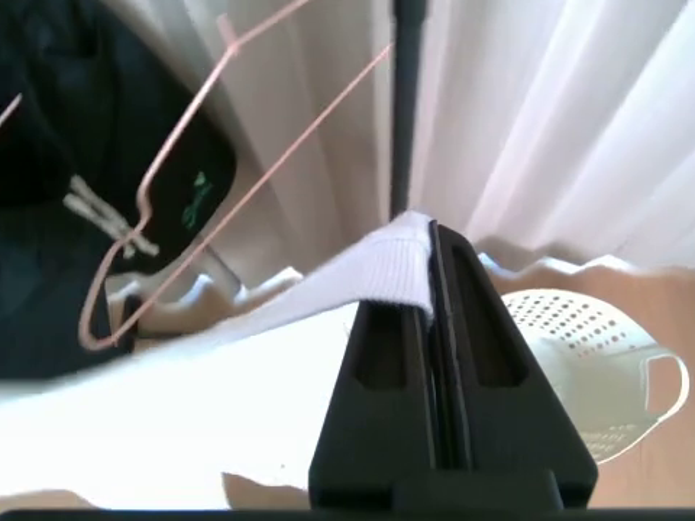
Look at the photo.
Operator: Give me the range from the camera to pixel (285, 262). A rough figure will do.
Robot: roughly 134 cm
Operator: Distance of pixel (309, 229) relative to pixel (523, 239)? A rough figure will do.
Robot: roughly 56 cm
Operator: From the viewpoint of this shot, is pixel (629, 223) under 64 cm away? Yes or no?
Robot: no
